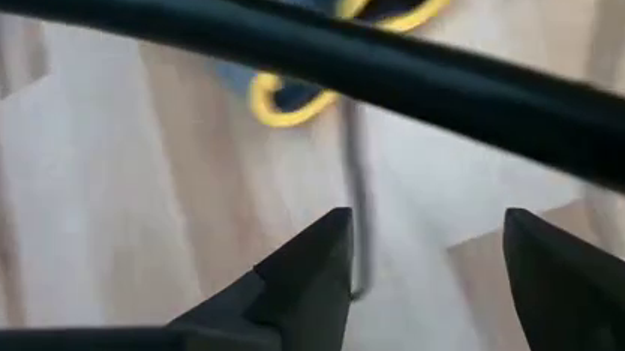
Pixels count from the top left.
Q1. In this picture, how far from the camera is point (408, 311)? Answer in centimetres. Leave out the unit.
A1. 15.2

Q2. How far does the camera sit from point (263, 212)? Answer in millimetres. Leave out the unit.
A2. 175

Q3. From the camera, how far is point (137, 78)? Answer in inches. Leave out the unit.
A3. 8.0

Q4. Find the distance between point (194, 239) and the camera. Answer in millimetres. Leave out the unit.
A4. 185

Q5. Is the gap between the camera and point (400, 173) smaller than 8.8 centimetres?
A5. No

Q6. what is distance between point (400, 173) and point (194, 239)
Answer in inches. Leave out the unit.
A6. 3.1

